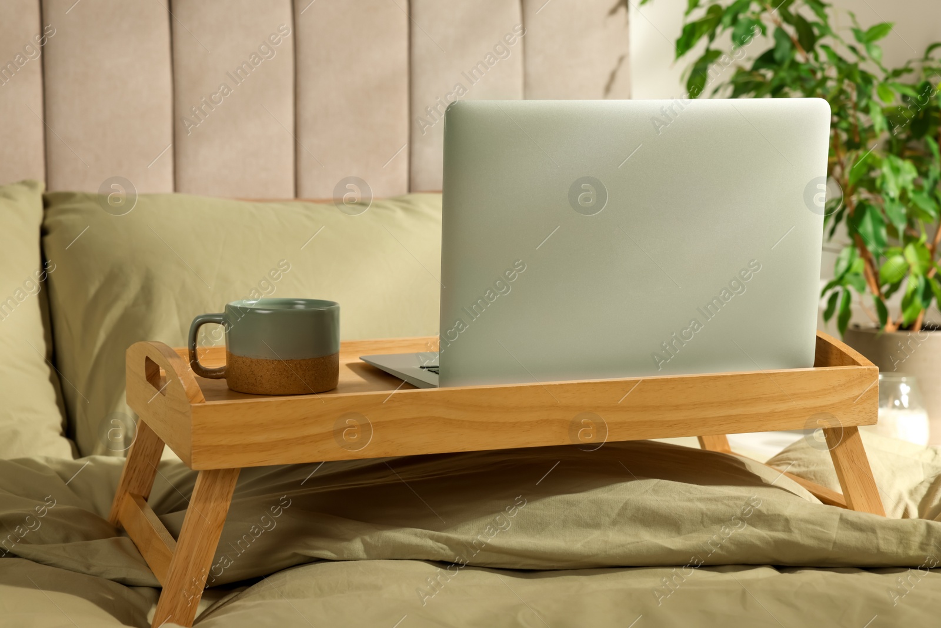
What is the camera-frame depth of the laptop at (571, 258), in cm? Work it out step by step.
Edge pixels: (366, 358), (815, 355)
Real span across the line of sight ~ 37.0 cm
Span in the image = sqrt((815 - 366)**2 + (358 - 355)**2) = 449 px
Focal length ~ 2020 px
Depth = focal length * real span / span in the image = 2020 * 37.0 / 449 = 166.5 cm
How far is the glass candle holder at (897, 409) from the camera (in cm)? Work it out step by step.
Edge pixels: (897, 372), (898, 439)
Real span across the line of sight ~ 7.8 cm
Span in the image = sqrt((898 - 897)**2 + (439 - 372)**2) = 67 px
Depth = focal length * real span / span in the image = 2020 * 7.8 / 67 = 235.2 cm
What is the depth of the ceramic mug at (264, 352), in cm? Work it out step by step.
Edge pixels: (188, 346), (339, 346)
Real span across the line of sight ~ 12.5 cm
Span in the image = 339 - 188 = 151 px
Depth = focal length * real span / span in the image = 2020 * 12.5 / 151 = 167.2 cm
